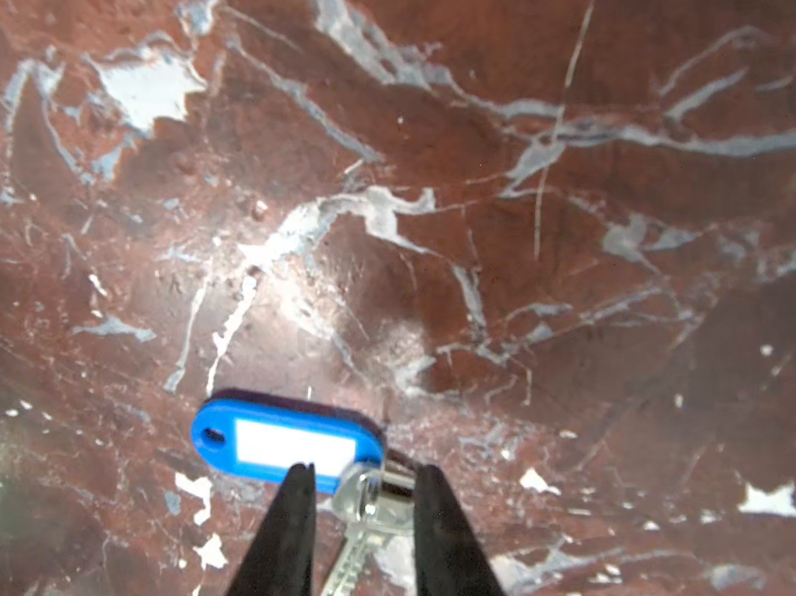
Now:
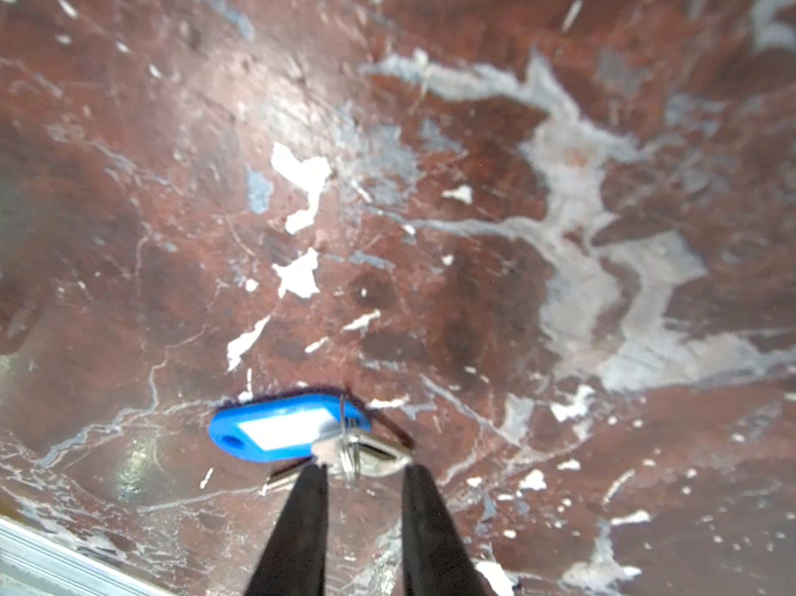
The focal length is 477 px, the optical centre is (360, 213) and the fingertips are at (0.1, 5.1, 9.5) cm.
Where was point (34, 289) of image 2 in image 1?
[33, 586]
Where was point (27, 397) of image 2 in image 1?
out of view
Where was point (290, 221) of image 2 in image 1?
[197, 517]
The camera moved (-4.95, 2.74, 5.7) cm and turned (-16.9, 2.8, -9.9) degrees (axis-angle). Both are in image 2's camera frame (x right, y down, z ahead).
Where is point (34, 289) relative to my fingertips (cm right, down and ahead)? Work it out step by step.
Match in image 1: (33, 586)
Lens distortion: small, but non-square pixels can throw off triangulation
Depth ~ 11.9 cm
Right of the camera = (x - centre x) * depth / focal length = (34 - 360) * 11.9 / 477 = -8.1 cm
Down from the camera = (y - centre y) * depth / focal length = (289 - 213) * 11.9 / 477 = 1.9 cm
Offset = (right, down, depth) - fingertips = (-8.1, 1.9, 11.9) - (0.1, 5.1, 9.5) = (-8.2, -3.2, 2.4) cm
Would closing now pinch that exact spot? no
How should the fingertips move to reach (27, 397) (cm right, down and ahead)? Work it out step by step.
Match in image 1: out of view, so can't triangulate
Depth ~ 15.0 cm
Right of the camera ~ -10.5 cm
Down from the camera ~ 5.4 cm
Offset = (right, down, depth) - fingertips = (-10.5, 5.4, 15.0) - (0.1, 5.1, 9.5) = (-10.6, 0.3, 5.5) cm
Would closing now pinch that exact spot? no
